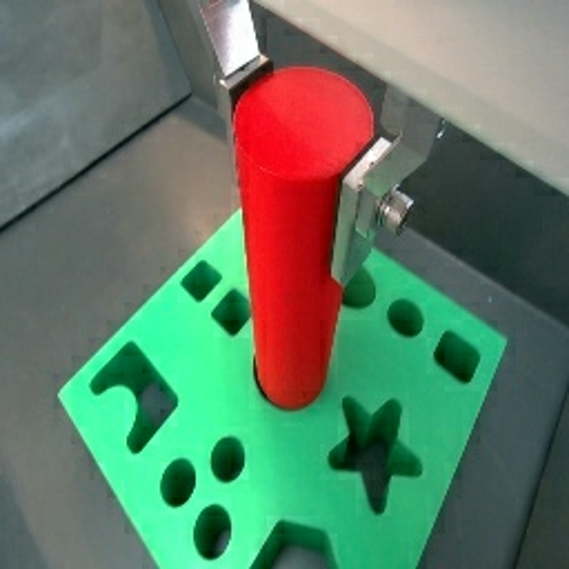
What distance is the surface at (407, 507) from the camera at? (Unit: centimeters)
19.5cm
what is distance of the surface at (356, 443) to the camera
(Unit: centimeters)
25.5cm
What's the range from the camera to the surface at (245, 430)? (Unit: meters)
0.224m
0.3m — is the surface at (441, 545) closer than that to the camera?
Yep
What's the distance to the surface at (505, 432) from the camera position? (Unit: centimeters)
26.1cm
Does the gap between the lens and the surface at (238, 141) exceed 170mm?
Nope
